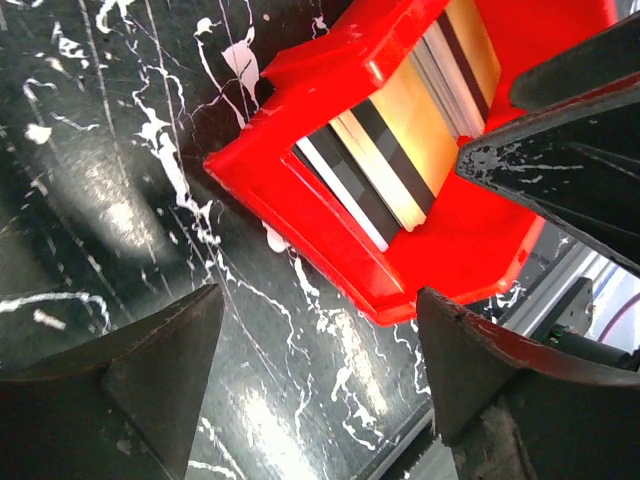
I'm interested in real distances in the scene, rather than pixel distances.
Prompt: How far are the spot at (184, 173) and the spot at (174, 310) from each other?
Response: 0.066 metres.

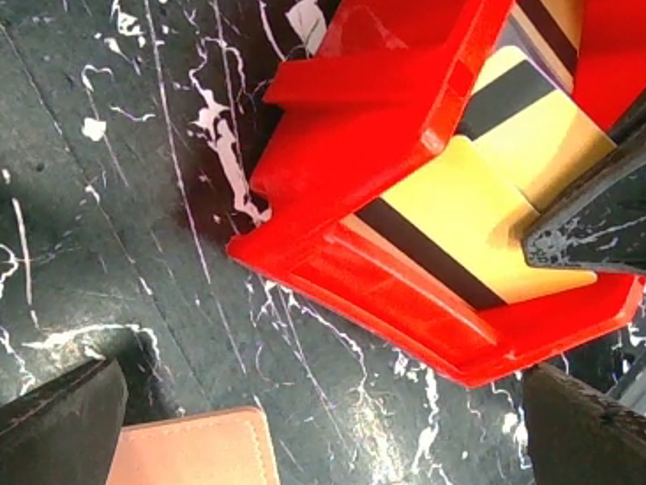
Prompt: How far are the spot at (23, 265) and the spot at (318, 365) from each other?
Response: 0.111 metres.

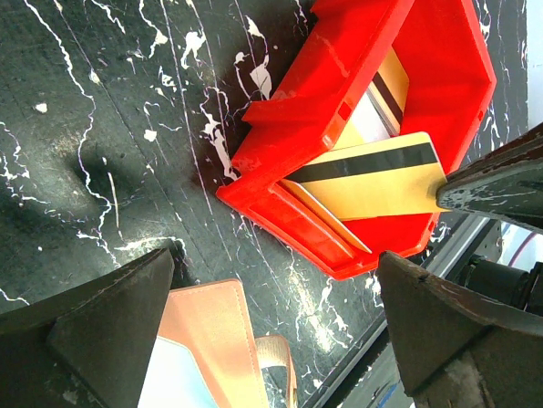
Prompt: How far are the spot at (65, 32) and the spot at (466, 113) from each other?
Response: 0.246 metres.

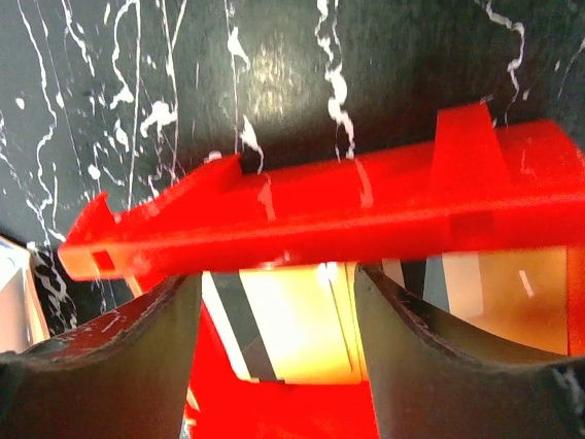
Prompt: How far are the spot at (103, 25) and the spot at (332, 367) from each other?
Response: 0.171 metres.

